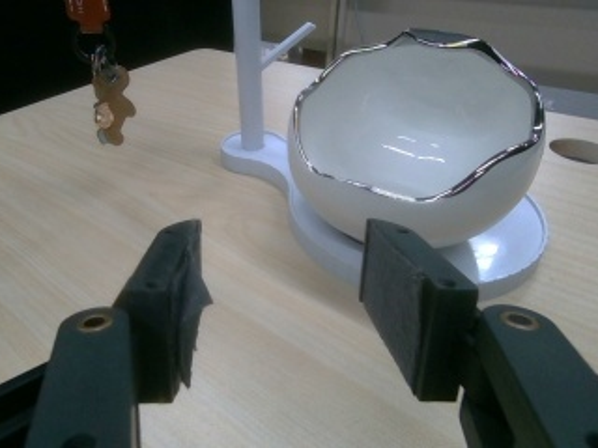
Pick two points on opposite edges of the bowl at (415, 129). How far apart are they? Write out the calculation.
Physical span ≈ 12.2 cm
Edge pixels: (290, 127), (542, 146)
Span in pixels = √((542 - 290)² + (146 - 127)²) = 253 px
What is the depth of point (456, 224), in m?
0.198
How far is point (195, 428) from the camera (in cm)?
18.1
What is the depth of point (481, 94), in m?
0.239
